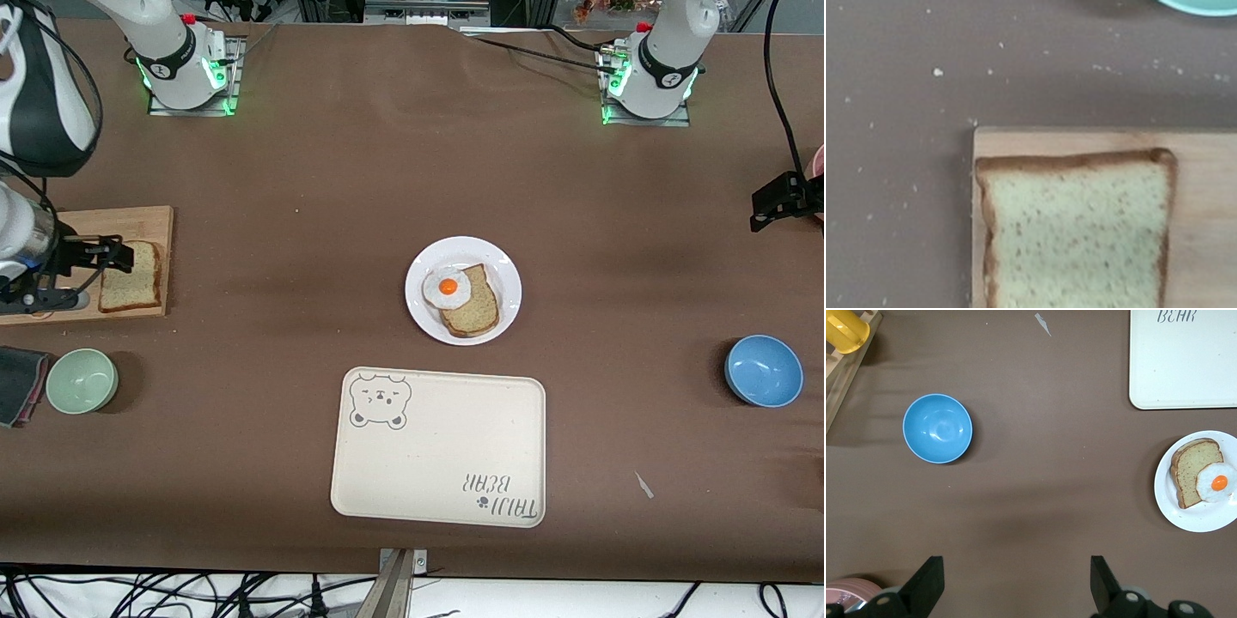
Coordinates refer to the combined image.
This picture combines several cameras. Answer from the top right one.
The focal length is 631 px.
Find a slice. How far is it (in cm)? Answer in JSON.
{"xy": [1078, 258], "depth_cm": 37.2}
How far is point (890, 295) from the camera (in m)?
0.412
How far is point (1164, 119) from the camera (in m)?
0.381
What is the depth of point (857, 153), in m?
0.384
